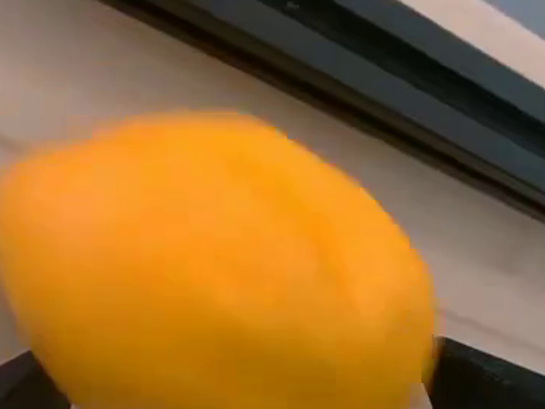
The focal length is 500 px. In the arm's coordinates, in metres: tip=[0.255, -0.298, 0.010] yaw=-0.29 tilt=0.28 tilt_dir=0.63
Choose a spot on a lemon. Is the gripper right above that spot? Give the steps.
Lemon: pixel (214, 290)
Going straight down, the gripper lands at: (257, 354)
Error right in the image ≈ -0.014 m
Error up in the image ≈ 0.019 m
Image right, in the arm's axes = (cos(yaw), sin(yaw)) = (cos(-0.29), sin(-0.29)) = (0.958, -0.286)
Image up, in the arm's axes = (-sin(yaw), cos(yaw)) = (0.286, 0.958)
Move = error right * image right + error up * image up = -0.014 * (0.958, -0.286) + 0.019 * (0.286, 0.958) = (-0.008, 0.022) m
New position = tip + move = (0.255, -0.298) + (-0.008, 0.022) = (0.247, -0.276) m
Distance to move = sqrt((-0.008)^2 + 0.022^2) = 0.023 m
Lined up (within 0.02 m)? 0.023 >= 0.02, so no
